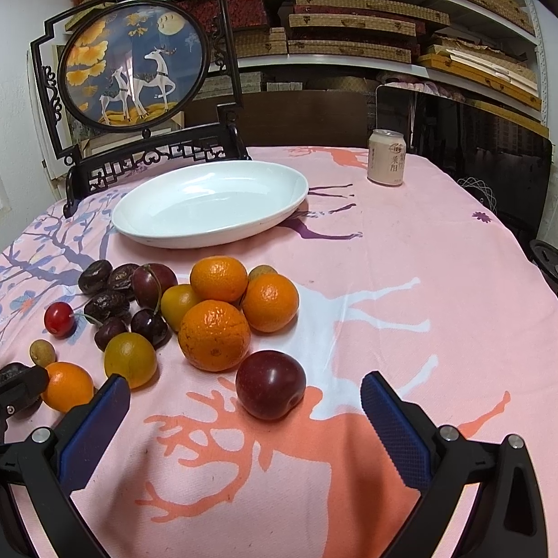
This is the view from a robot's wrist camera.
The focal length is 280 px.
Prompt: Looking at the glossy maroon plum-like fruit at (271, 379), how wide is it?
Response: That'd be about 0.037 m.

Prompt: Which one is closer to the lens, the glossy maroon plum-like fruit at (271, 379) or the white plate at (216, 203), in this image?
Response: the glossy maroon plum-like fruit

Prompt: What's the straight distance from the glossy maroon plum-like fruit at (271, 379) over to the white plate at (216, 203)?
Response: I'd say 0.294 m.

